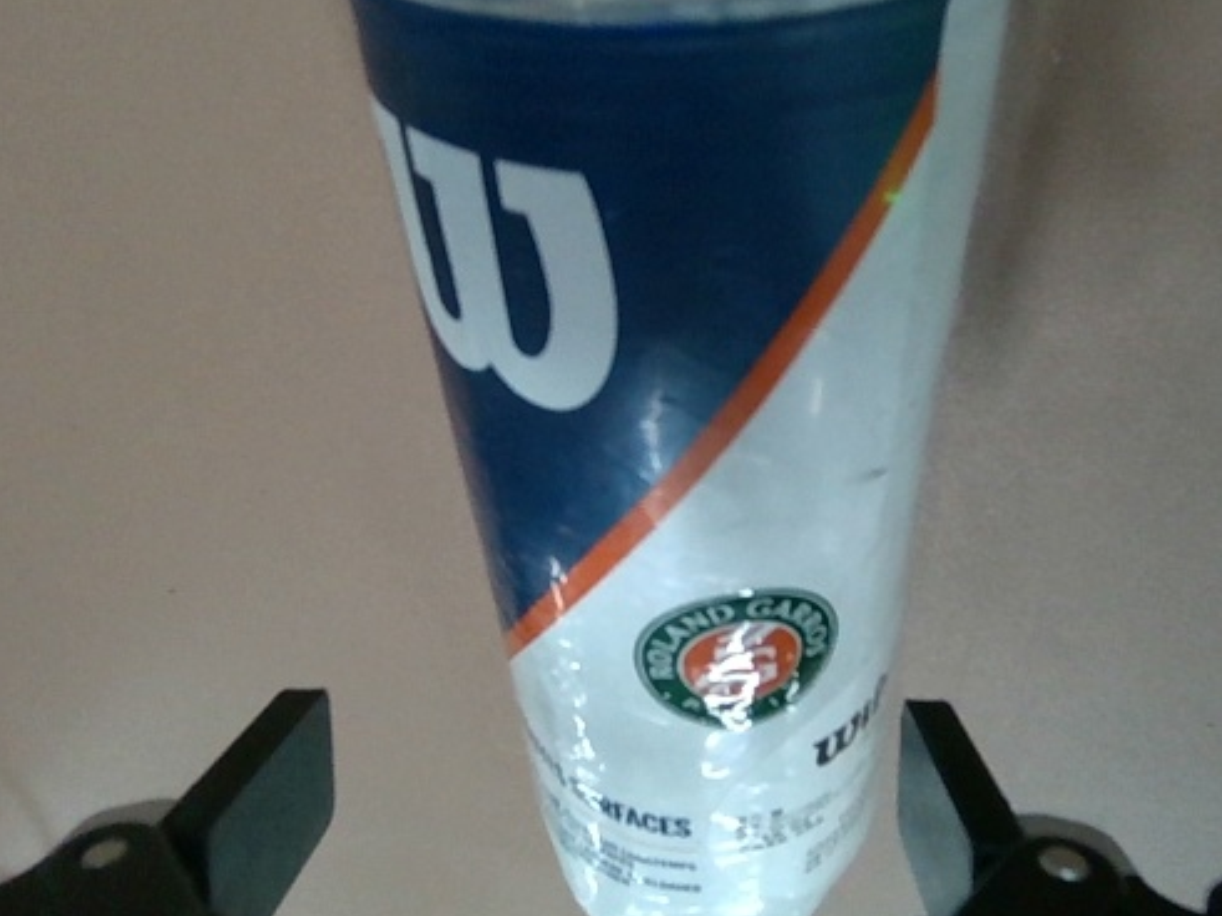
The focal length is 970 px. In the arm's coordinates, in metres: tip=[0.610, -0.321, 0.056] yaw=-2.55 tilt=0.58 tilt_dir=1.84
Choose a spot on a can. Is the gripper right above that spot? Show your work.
Can: pixel (683, 31)
Going straight down, the gripper lands at: (616, 753)
Offset right in the picture ≈ 0.015 m
Offset up in the picture ≈ 0.125 m
Picture right, in the arm's axes = (cos(yaw), sin(yaw)) = (cos(-2.55), sin(-2.55)) = (-0.830, -0.558)
Picture up, in the arm's axes = (-sin(yaw), cos(yaw)) = (0.558, -0.830)
Move = offset right · picture right + offset up · picture up = 0.015 · (-0.830, -0.558) + 0.125 · (0.558, -0.830) = (0.057, -0.112) m
Goal = tip + move = (0.610, -0.321) + (0.057, -0.112) = (0.667, -0.433) m
Length of the move = √(0.057² + (-0.112)²) = 0.126 m
Lined up (within 0.02 m)? 0.126 ≥ 0.02, so no
